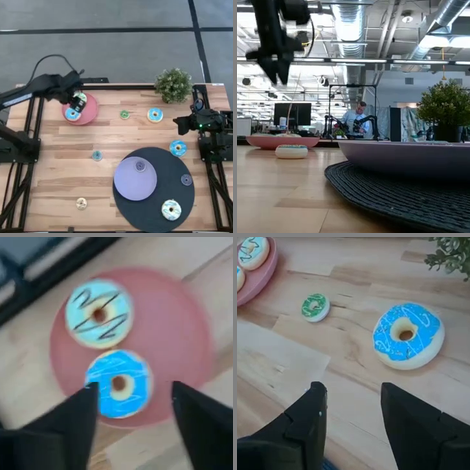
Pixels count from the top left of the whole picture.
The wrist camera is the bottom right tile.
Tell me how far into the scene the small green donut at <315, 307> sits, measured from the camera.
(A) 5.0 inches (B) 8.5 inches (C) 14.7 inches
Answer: C
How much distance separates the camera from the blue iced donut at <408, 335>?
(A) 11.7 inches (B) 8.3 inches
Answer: A
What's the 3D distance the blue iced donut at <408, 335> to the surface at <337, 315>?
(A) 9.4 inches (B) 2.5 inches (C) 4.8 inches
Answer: C
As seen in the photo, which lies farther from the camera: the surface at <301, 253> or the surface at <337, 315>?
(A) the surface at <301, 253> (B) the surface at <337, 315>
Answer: A
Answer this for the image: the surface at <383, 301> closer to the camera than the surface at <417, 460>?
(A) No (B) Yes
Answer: A
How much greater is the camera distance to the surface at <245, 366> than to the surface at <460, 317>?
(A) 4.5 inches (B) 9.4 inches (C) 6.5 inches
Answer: A
